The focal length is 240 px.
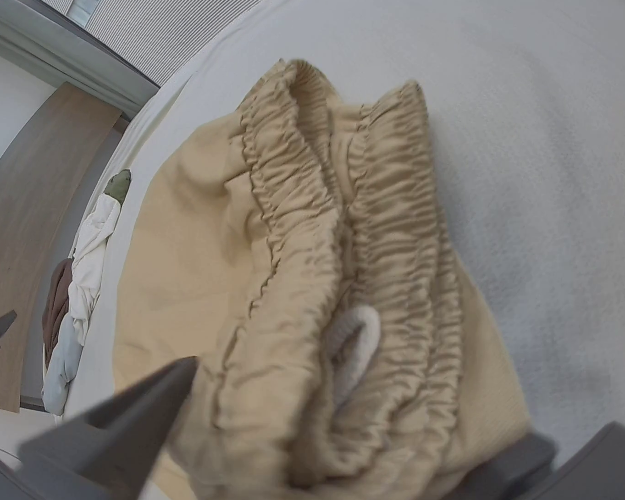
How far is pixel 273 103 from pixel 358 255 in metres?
0.068

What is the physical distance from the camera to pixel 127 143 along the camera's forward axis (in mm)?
694

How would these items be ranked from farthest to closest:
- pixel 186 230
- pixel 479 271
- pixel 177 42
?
1. pixel 177 42
2. pixel 186 230
3. pixel 479 271

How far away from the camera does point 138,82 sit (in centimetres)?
83.2

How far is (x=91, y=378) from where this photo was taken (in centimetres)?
22.6

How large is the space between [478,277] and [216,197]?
5.10 inches

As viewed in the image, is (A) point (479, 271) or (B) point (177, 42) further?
(B) point (177, 42)

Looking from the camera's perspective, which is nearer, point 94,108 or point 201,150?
point 201,150

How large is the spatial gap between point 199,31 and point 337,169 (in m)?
1.281

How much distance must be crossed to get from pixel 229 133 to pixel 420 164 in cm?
9.1

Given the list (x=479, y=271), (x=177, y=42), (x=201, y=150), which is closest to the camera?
(x=479, y=271)

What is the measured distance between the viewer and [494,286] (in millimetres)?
68

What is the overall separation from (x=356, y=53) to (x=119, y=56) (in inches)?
55.48

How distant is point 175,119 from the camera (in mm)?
369

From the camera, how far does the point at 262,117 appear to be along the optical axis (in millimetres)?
87

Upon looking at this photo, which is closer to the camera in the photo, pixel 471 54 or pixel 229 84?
pixel 471 54

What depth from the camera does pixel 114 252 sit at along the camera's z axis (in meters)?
0.296

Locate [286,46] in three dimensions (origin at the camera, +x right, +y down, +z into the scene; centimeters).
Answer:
(-2.5, -24.0, 22.6)

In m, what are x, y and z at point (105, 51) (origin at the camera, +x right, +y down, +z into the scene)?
(-0.970, -0.966, 0.659)

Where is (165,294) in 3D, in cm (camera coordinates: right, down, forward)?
(-10.4, 3.2, 14.9)

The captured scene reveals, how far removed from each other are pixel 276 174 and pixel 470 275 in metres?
0.078

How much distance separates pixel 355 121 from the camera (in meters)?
0.107

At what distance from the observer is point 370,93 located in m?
0.126
